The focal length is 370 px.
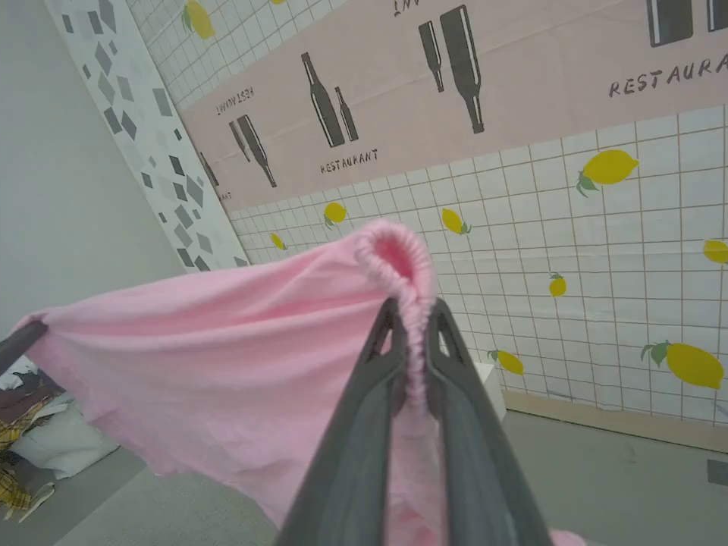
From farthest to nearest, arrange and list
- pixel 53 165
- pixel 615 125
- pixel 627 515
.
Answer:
pixel 53 165 → pixel 627 515 → pixel 615 125

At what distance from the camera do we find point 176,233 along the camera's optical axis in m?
1.433

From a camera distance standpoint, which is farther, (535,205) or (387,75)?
(387,75)

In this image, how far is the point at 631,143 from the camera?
1.490 feet

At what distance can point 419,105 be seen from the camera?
2.023 ft

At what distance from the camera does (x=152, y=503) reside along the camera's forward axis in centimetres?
50.0

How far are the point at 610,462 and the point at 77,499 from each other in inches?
57.46

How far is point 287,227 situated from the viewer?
0.998 meters

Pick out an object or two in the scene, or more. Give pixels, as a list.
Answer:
- gathered elastic waistband (402, 266)

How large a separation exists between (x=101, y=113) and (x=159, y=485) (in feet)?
4.450

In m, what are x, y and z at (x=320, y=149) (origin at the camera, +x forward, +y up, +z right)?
(0.800, 0.261, -0.090)

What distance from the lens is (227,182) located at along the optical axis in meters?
1.071

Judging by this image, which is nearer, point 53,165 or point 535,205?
point 535,205

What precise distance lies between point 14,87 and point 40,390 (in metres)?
1.002

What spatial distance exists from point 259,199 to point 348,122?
0.394 m

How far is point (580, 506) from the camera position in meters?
0.580

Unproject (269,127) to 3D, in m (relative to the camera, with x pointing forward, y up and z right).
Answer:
(0.865, 0.329, -0.210)

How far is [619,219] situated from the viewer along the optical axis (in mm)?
502
